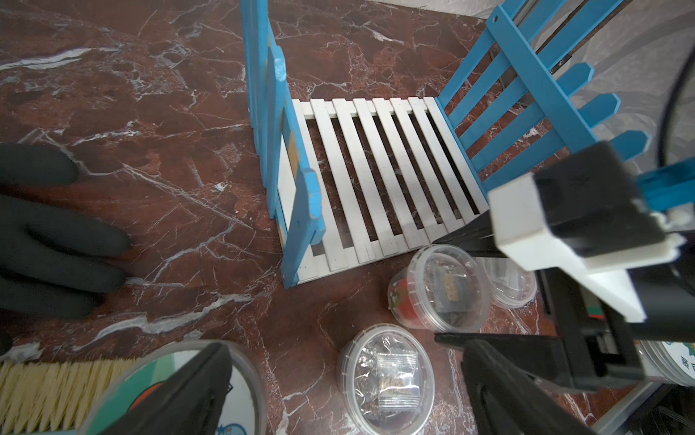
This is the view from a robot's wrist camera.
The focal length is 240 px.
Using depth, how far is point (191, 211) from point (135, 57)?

approximately 0.207 metres

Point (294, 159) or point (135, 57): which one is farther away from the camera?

point (135, 57)

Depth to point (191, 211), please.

approximately 0.243 metres

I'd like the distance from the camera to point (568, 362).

approximately 0.127 metres

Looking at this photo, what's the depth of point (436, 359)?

approximately 0.253 metres

